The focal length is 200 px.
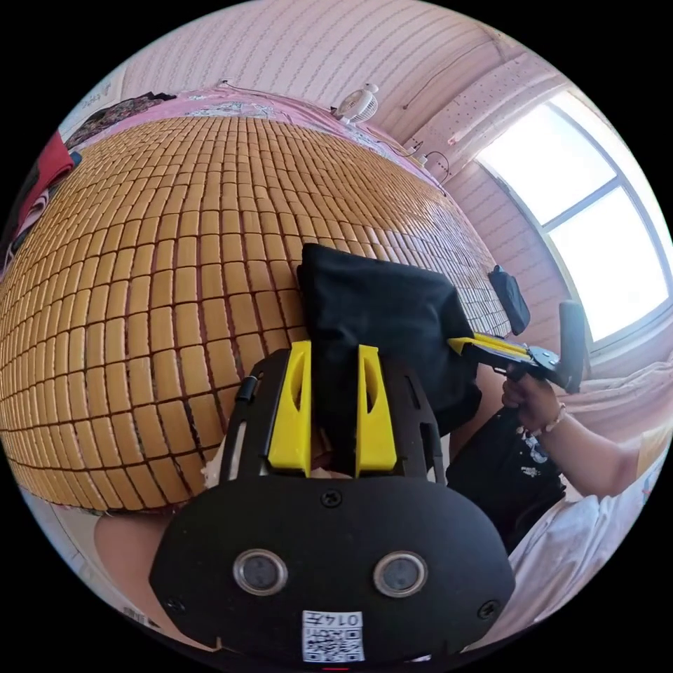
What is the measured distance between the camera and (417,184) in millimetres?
605

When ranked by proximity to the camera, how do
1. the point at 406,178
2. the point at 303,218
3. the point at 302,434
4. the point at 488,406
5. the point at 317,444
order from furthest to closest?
the point at 406,178 > the point at 488,406 > the point at 303,218 > the point at 317,444 > the point at 302,434

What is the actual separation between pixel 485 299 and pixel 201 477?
680 mm

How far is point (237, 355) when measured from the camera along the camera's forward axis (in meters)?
0.143

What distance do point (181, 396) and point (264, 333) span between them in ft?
0.273

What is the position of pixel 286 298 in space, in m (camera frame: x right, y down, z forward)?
(-0.049, -0.043, 0.179)

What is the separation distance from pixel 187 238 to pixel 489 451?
50.2 cm

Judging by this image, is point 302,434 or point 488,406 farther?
point 488,406

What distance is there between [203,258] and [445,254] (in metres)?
0.497

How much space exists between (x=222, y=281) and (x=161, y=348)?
0.077 m

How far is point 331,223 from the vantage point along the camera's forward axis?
0.251 metres

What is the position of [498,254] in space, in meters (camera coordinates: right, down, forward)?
(1.199, -0.673, 1.102)

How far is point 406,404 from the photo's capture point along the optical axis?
0.080m

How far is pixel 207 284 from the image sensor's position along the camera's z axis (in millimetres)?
146

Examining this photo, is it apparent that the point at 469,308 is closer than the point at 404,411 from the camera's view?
No

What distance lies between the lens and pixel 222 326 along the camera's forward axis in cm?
14.3

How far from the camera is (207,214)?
0.161m

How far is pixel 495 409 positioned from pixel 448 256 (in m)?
0.370

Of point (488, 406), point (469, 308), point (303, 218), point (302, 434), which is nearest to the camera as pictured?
point (302, 434)

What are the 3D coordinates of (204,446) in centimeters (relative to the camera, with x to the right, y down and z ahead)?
(-9.6, 7.4, 11.0)

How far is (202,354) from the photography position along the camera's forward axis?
0.130m

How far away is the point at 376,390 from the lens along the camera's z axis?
0.088 meters
